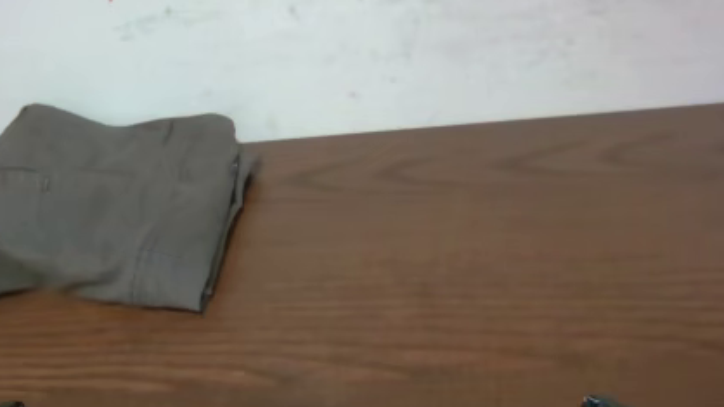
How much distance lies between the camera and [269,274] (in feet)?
1.30

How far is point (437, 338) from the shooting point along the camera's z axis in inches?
13.32

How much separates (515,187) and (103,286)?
335 mm

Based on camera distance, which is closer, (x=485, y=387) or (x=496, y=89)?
(x=485, y=387)

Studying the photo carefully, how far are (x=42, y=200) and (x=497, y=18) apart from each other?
0.43 m

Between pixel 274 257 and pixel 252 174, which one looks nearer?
pixel 274 257

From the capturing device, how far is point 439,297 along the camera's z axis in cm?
37.1

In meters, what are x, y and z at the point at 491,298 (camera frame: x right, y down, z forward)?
(0.081, 0.061, 0.369)

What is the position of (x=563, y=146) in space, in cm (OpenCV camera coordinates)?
(18.6, -5.3, 55.0)

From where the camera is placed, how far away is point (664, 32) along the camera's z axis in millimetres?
573

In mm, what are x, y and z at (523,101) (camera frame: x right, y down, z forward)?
(161, -102, 592)

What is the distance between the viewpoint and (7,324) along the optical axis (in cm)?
35.6

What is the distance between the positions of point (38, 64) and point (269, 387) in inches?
16.28

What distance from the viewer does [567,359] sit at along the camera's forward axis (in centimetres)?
32.4

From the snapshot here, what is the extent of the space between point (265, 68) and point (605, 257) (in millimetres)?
342

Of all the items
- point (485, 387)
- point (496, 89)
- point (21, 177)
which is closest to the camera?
point (485, 387)

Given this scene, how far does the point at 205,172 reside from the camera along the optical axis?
0.46 meters

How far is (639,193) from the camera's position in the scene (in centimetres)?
47.6

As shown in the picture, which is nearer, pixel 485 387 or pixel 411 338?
pixel 485 387

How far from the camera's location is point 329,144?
57.3cm

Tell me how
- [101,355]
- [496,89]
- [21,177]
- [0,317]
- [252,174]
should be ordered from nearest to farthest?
1. [101,355]
2. [0,317]
3. [21,177]
4. [252,174]
5. [496,89]

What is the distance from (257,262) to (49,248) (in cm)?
15.3

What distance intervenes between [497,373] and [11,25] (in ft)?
1.69
